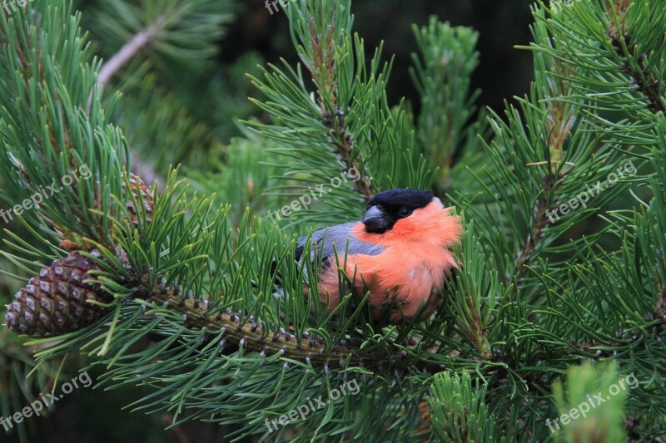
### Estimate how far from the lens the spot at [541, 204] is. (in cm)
Around 51.8cm.

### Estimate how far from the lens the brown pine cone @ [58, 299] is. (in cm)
Around 42.3cm.

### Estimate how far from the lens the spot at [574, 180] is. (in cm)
Around 50.9cm.

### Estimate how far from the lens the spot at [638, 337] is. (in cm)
Around 43.7cm.

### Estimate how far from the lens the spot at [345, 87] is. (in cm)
Around 52.4cm.

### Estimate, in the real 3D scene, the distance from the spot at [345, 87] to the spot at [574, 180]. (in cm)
Around 13.0cm.

